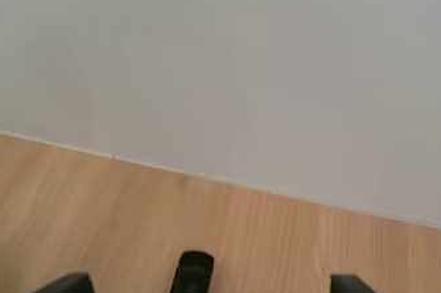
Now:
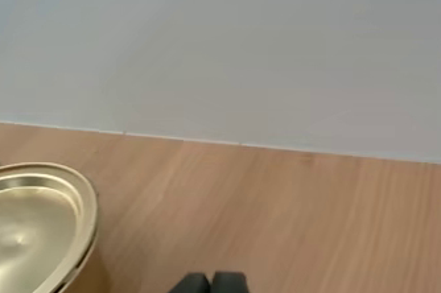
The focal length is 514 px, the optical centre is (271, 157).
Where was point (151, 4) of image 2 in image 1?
[36, 12]
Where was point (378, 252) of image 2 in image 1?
[247, 284]
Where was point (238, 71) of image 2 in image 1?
[124, 93]
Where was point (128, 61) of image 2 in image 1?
out of view
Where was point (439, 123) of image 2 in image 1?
[307, 167]
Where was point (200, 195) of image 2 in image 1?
[72, 212]
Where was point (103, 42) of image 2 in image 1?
out of view
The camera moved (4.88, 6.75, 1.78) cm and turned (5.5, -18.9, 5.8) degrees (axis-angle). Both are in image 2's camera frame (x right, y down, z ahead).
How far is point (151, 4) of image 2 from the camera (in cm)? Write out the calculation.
In image 1: (36, 12)
Lens distortion: small
Without the rotation = (36, 12) rotated by (-5.5, 18.9, -5.8) degrees = (213, 88)
Parallax in y = 88 − 4 = 84 px
Pixels from centre = 88 − 157 = -69 px
Depth = (focal length × move down − pixels from centre × move ahead) / parallax = (514 × 6.75 − (-69) × 1.78) / 84 = (3469.5 − (-122.82)) / 84 = 3592.32 / 84 = 42.8 cm
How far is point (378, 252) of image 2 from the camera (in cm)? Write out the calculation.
In image 1: (247, 284)
Lens distortion: small
Without the rotation = (247, 284) rotated by (-5.5, 18.9, -5.8) degrees = (439, 338)
Parallax in y = 338 − 252 = 86 px
Pixels from centre = 338 − 157 = 181 px
Depth = (focal length × move down − pixels from centre × move ahead) / parallax = (514 × 6.75 − 181 × 1.78) / 86 = (3469.5 − 322.18) / 86 = 3147.32 / 86 = 36.6 cm
